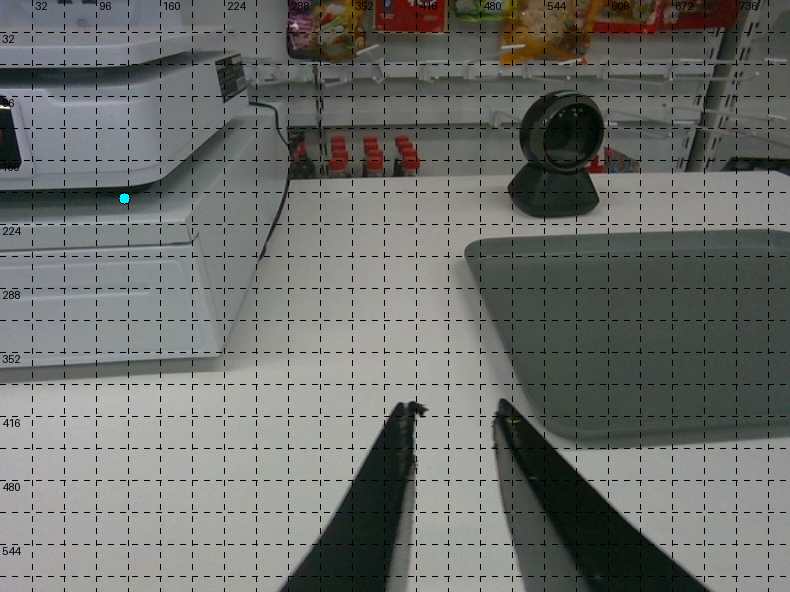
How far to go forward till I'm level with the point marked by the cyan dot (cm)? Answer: about 22.3 centimetres
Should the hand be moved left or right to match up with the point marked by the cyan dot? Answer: left
